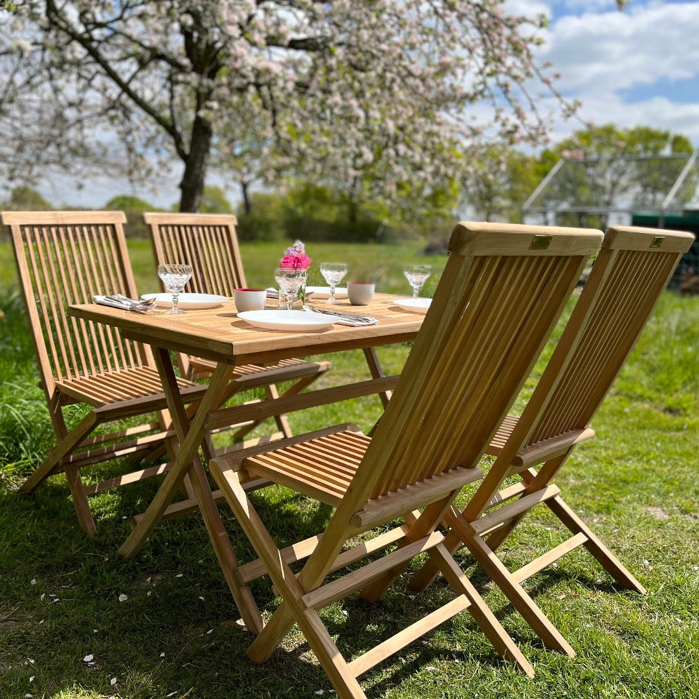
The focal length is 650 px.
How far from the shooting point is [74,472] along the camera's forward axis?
2.73 m

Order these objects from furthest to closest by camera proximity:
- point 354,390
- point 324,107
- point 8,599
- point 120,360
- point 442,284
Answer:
point 324,107
point 120,360
point 354,390
point 8,599
point 442,284

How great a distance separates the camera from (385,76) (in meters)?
6.17

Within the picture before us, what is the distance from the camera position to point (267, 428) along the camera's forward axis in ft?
13.9

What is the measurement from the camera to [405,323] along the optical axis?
7.64ft

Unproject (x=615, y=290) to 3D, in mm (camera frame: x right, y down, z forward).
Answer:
(838, -186, 2059)

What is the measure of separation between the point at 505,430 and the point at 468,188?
6.54 metres

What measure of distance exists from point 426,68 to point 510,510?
17.8 feet

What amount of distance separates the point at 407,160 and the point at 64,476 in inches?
195

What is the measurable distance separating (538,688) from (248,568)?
94 cm

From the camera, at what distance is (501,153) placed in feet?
25.7

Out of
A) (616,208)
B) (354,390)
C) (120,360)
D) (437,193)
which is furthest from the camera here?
(616,208)

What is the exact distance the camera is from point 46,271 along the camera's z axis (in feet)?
9.78

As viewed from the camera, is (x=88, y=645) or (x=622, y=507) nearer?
(x=88, y=645)

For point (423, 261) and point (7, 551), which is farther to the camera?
point (423, 261)

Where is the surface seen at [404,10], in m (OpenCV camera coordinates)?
(0.50, -3.09, 5.95)

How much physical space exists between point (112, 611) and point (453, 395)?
1.38 metres

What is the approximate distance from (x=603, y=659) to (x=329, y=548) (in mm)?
1030

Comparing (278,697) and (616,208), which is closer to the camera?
(278,697)

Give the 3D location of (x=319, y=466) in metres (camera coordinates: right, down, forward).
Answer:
(-0.09, 0.36, 1.99)

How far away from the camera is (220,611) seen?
2.22 metres

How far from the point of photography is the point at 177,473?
2260mm

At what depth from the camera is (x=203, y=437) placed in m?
2.18
